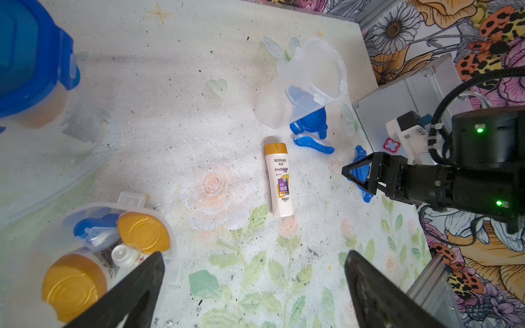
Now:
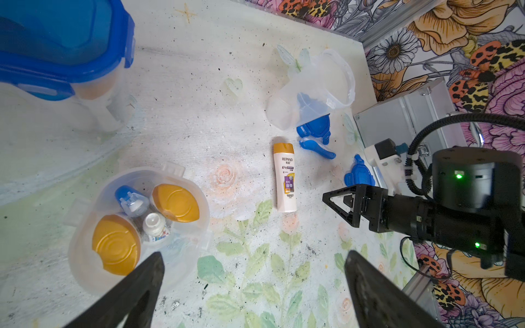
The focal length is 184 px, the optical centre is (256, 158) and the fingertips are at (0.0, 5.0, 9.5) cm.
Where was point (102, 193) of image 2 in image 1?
[58, 231]
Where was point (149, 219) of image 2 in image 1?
[117, 252]
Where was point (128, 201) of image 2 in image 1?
[88, 238]
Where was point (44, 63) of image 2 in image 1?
out of view
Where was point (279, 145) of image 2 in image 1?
[271, 146]
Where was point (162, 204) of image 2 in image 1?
[124, 238]
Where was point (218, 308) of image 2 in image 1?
[215, 323]
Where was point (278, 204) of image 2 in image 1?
[273, 209]
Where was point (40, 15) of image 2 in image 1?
out of view
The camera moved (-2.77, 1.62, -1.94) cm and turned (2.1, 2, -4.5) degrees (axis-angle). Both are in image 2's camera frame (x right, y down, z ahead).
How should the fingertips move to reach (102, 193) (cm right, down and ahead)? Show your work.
Same point in image 1: (58, 231)
Lens distortion: small
Corrected for the turn = (58, 231) rotated by (-2.1, -2, 4.5) degrees = (35, 225)
Parallax in x = 35 − 102 = -67 px
Pixels from centre = 35 − 256 = -221 px
Depth = (focal length × move right − pixels from centre × move ahead) ÷ parallax = (184 × (-2.77) − (-221) × (-1.94)) ÷ (-67) = (-509.68 − 428.74) ÷ (-67) = -938.42 ÷ (-67) = 14.0 cm
Right of the camera ≈ -11.7 cm
Down from the camera ≈ 2.4 cm
From the fingertips = (right, down, depth) − fingertips = (-11.7, 2.4, 14.0) − (0.0, 5.0, 9.5) = (-11.7, -2.6, 4.5) cm
Would the fingertips close on that exact spot? no
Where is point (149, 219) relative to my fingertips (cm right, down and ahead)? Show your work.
Same point in image 1: (117, 252)
Lens distortion: small
Corrected for the turn = (117, 252) rotated by (-2.1, -2, 4.5) degrees = (96, 251)
Parallax in x = 96 − 149 = -53 px
Pixels from centre = 96 − 256 = -160 px
Depth = (focal length × move right − pixels from centre × move ahead) ÷ parallax = (184 × (-2.77) − (-160) × (-1.94)) ÷ (-53) = (-509.68 − 310.4) ÷ (-53) = -820.08 ÷ (-53) = 15.5 cm
Right of the camera ≈ -9.0 cm
Down from the camera ≈ 4.8 cm
From the fingertips = (right, down, depth) − fingertips = (-9.0, 4.8, 15.5) − (0.0, 5.0, 9.5) = (-9.0, -0.2, 6.0) cm
Would the fingertips close on that exact spot? no
